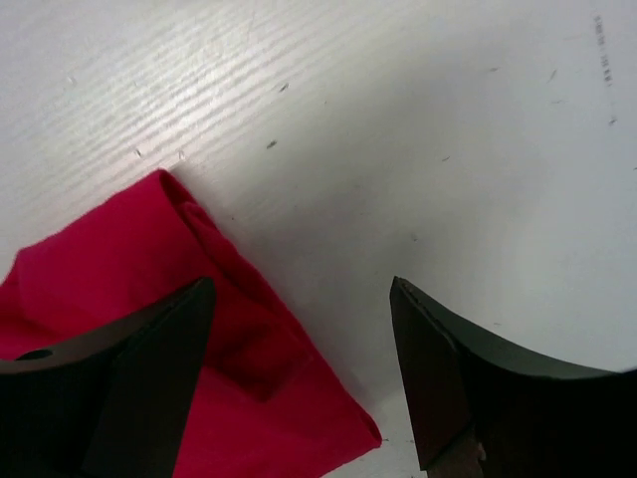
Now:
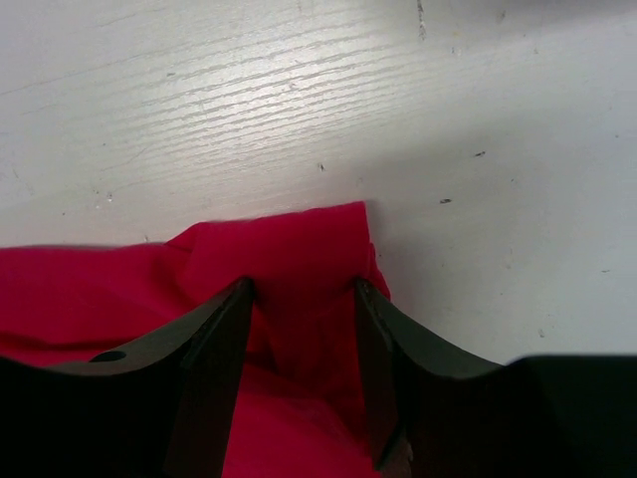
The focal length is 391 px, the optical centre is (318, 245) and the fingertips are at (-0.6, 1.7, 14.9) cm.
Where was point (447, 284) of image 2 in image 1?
[307, 223]
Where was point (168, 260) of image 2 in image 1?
[10, 297]
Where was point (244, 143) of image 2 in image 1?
[51, 156]
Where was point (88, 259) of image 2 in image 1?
out of view
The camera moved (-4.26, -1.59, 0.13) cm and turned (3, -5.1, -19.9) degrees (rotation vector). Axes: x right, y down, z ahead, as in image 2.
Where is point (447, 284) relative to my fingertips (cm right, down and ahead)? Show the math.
Same point in image 1: (307, 223)
Lens distortion: small
Without the rotation = (307, 223) rotated by (-3, 5.1, 19.9) degrees = (346, 247)
Disparity in x = 346 - 447 = -101 px
Pixels from centre = 346 - 318 = 28 px
Depth = (focal length * move right - pixels from centre * move ahead) / disparity = (391 * (-4.26) - 28 * 0.13) / (-101) = (-1665.66 - 3.64) / (-101) = -1669.3 / (-101) = 16.5 cm
Right of the camera = (x - centre x) * depth / focal length = (447 - 318) * 16.5 / 391 = 5.4 cm
Down from the camera = (y - centre y) * depth / focal length = (284 - 245) * 16.5 / 391 = 1.6 cm
From the fingertips = (right, down, depth) - fingertips = (5.4, 1.6, 16.5) - (-0.6, 1.7, 14.9) = (6.0, -0.1, 1.6) cm
Is that point where the fingertips would close? no
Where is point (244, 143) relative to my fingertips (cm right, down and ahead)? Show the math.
Same point in image 1: (51, 156)
Lens distortion: small
Without the rotation = (51, 156) rotated by (-3, 5.1, 19.9) degrees = (141, 107)
Disparity in x = 141 - 244 = -103 px
Pixels from centre = 141 - 318 = -177 px
Depth = (focal length * move right - pixels from centre * move ahead) / disparity = (391 * (-4.26) - (-177) * 0.13) / (-103) = (-1665.66 - (-23.01)) / (-103) = -1642.65 / (-103) = 15.9 cm
Right of the camera = (x - centre x) * depth / focal length = (244 - 318) * 15.9 / 391 = -3.0 cm
Down from the camera = (y - centre y) * depth / focal length = (143 - 245) * 15.9 / 391 = -4.1 cm
From the fingertips = (right, down, depth) - fingertips = (-3.0, -4.1, 15.9) - (-0.6, 1.7, 14.9) = (-2.4, -5.8, 1.0) cm
Is that point where the fingertips would close? no
